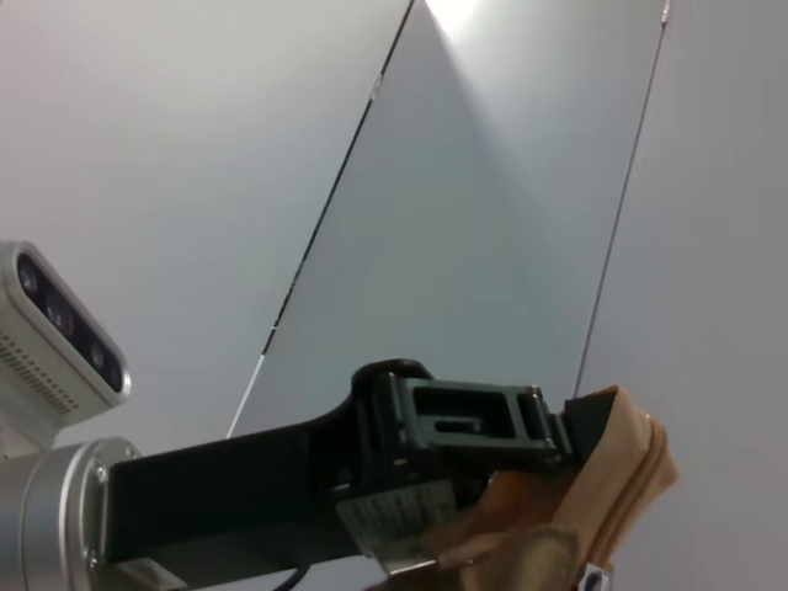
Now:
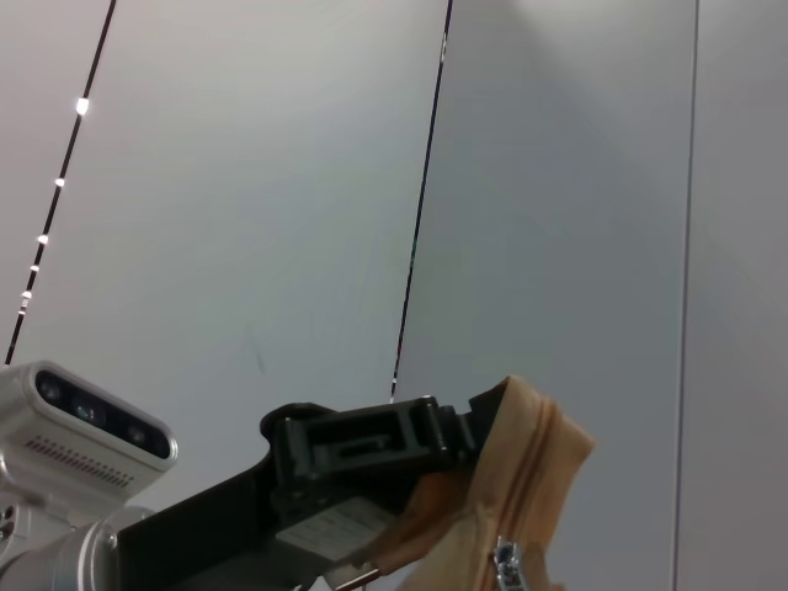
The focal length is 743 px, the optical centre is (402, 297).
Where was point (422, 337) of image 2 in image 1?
[293, 354]
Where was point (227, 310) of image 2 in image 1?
[92, 270]
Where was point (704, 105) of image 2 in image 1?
[634, 202]
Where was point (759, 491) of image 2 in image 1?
[627, 571]
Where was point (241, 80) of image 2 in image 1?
[174, 36]
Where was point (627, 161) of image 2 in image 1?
[549, 234]
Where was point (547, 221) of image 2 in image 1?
[456, 269]
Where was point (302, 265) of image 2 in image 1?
[186, 245]
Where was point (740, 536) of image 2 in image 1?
out of view
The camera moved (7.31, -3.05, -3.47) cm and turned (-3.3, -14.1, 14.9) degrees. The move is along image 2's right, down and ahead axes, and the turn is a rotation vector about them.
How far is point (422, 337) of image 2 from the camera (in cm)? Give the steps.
In image 1: (293, 354)
Lens distortion: small
With the camera's turn undone = (293, 354) rotated by (3.3, 14.1, -14.9) degrees = (488, 313)
Disparity in x = 488 - 422 = 66 px
Pixels from centre = 488 - 402 = 86 px
Depth = (focal length · move right - pixels from centre · move ahead) / disparity = (743 · 7.31 - 86 · (-3.47)) / 66 = (5431.33 - (-298.42)) / 66 = 5729.75 / 66 = 86.8 cm
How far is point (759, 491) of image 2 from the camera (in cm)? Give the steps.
In image 1: (627, 571)
Lens distortion: small
With the camera's turn undone = (627, 571) rotated by (3.3, 14.1, -14.9) degrees = (907, 456)
Disparity in x = 907 - 759 = 148 px
Pixels from centre = 907 - 402 = 505 px
Depth = (focal length · move right - pixels from centre · move ahead) / disparity = (743 · 7.31 - 505 · (-3.47)) / 148 = (5431.33 - (-1752.35)) / 148 = 7183.68 / 148 = 48.5 cm
